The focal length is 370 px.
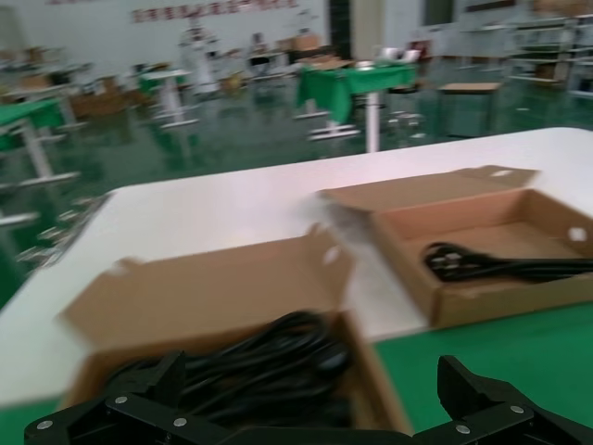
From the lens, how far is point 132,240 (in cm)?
62.6

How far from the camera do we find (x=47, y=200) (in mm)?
3108

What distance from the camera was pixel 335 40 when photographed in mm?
5939

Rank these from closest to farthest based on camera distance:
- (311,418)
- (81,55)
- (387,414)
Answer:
(387,414) < (311,418) < (81,55)

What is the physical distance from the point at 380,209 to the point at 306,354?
0.890 ft

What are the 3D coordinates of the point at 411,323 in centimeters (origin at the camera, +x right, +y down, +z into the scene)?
(12.7, 11.1, 38.9)

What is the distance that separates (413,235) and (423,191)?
10.0 cm

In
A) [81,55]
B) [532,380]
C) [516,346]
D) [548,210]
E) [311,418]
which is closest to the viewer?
[311,418]

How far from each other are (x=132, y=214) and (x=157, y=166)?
3161mm

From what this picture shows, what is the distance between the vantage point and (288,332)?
34.1cm

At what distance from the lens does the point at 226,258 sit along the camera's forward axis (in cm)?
53.6

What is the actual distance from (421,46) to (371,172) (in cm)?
618.7

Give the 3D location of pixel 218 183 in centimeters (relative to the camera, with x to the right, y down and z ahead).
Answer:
(-17.7, -8.6, 85.0)

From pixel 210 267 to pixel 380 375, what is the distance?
0.300 m

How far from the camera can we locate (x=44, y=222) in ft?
8.886

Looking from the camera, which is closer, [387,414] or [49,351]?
[387,414]

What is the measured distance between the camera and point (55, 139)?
207.53 inches

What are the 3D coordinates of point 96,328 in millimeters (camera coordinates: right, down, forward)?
(-197, 109, 360)

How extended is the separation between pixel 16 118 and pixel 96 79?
3634 millimetres

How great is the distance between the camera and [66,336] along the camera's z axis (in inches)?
16.58

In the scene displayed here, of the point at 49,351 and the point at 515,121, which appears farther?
the point at 515,121

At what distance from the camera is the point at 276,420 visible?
0.950 feet

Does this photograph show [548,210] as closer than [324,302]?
No
